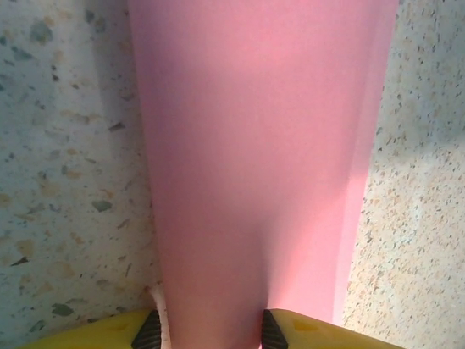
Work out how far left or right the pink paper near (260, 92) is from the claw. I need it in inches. right: 0.5
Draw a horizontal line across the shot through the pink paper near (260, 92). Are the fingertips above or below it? below
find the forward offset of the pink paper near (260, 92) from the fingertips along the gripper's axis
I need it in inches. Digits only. 0.8
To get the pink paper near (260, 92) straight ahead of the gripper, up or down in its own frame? up
